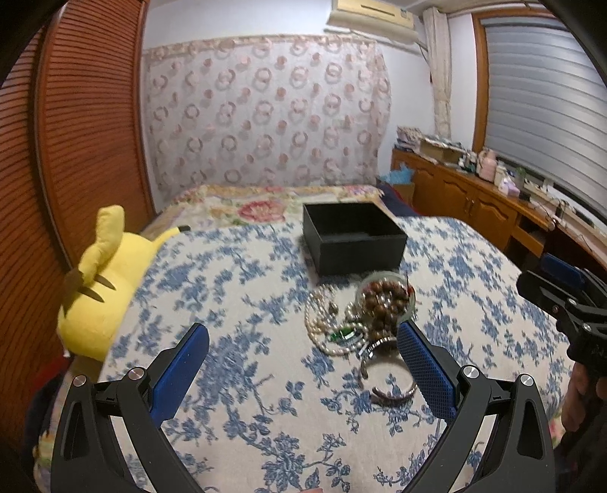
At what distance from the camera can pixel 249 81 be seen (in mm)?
1556

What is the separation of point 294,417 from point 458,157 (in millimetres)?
2054

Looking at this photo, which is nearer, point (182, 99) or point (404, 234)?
point (404, 234)

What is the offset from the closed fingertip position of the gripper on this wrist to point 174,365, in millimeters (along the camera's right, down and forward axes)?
(-48, 5, -59)

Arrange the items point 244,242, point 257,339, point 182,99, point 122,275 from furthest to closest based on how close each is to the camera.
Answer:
point 182,99
point 122,275
point 244,242
point 257,339

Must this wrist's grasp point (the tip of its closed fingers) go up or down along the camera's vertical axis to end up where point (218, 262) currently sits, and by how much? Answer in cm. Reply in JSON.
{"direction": "up", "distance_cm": 2.9}

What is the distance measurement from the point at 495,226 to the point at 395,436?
147.6 centimetres

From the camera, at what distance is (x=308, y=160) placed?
206.1cm

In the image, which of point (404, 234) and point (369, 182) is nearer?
point (404, 234)

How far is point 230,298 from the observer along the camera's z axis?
278 mm

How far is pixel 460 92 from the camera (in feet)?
4.443

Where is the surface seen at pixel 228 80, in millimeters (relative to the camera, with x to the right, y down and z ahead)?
(-642, -1539, 1508)

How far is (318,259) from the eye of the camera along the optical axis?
0.302 meters

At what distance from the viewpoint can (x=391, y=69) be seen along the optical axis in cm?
160.1

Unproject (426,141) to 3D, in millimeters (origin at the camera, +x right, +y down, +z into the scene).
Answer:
(1030, -981, 1583)

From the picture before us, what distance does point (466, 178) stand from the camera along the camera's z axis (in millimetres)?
1260

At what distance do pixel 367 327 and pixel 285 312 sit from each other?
0.093 meters

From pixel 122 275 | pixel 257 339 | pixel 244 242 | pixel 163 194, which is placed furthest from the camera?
pixel 163 194

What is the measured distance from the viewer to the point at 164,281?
0.299 meters

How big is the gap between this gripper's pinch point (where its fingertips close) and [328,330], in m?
0.122

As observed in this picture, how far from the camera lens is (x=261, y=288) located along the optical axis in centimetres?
29.4

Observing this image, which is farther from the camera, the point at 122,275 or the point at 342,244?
the point at 122,275

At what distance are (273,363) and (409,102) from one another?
258.6cm

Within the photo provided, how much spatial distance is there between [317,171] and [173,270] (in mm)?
2030

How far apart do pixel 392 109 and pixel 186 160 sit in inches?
80.95

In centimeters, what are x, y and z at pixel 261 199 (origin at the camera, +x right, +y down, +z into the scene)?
(-24.7, -34.6, 132.7)

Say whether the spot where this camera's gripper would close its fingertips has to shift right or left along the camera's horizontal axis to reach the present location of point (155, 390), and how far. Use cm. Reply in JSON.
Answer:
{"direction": "left", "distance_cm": 4.9}
